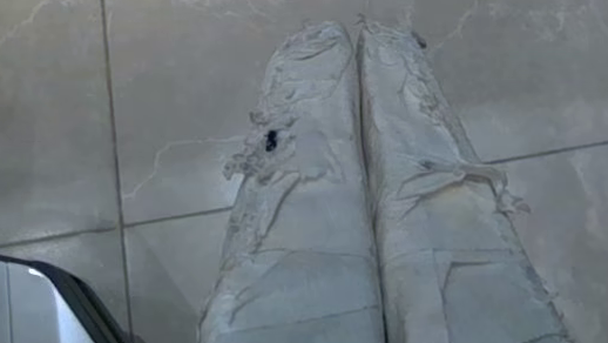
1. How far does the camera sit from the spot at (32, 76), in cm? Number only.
78.8
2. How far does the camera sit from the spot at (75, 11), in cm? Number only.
80.1
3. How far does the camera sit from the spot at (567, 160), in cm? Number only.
73.1
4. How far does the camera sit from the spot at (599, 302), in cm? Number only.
70.0
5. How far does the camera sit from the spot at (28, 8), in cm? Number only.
80.5
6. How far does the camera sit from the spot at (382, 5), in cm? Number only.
78.0
